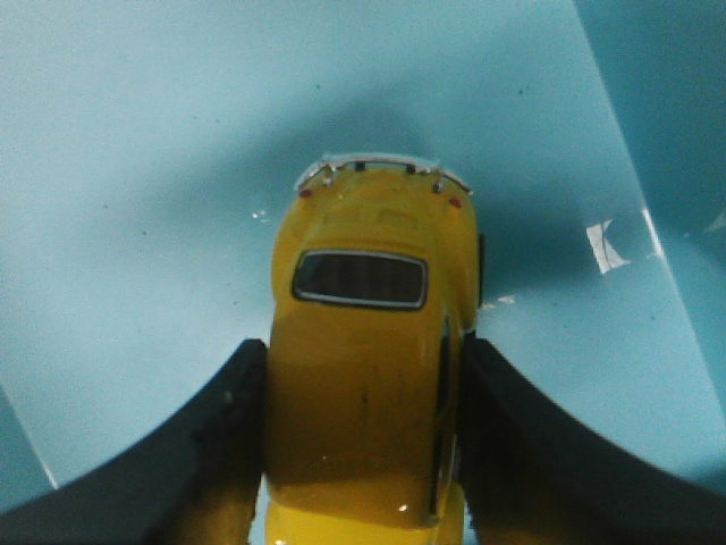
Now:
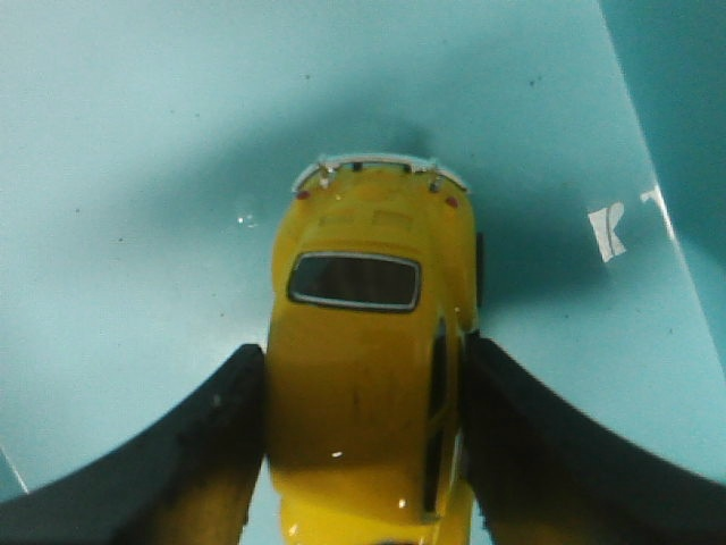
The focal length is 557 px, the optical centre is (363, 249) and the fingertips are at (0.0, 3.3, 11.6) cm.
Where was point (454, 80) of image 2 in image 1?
[451, 87]
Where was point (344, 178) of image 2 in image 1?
[347, 178]
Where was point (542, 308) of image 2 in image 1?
[537, 307]
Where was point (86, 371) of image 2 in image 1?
[105, 359]
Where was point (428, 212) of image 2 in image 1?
[432, 212]
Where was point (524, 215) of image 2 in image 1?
[520, 216]
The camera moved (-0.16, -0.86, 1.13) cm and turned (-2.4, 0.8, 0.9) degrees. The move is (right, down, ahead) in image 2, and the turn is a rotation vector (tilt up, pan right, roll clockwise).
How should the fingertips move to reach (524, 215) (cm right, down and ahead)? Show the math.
In image 1: (520, 216)
Lens distortion: small
With the camera's turn undone = (520, 216) rotated by (2.4, -0.8, -0.9) degrees = (511, 190)
Disparity in y = 190 - 215 = -25 px
Pixels from centre = 190 - 249 = -59 px
Depth = (focal length × move down - pixels from centre × move ahead) / disparity = (557 × (-0.86) - (-59) × 1.13) / (-25) = (-479.02 - (-66.67)) / (-25) = -412.35 / (-25) = 16.5 cm
Right of the camera = (x - centre x) × depth / focal length = (524 - 363) × 16.5 / 557 = 4.8 cm
Down from the camera = (y - centre y) × depth / focal length = (215 - 249) × 16.5 / 557 = -1.0 cm
Offset = (right, down, depth) - fingertips = (4.8, -1.0, 16.5) - (0.0, 3.3, 11.6) = (4.8, -4.3, 4.9) cm
Between the fingers? no
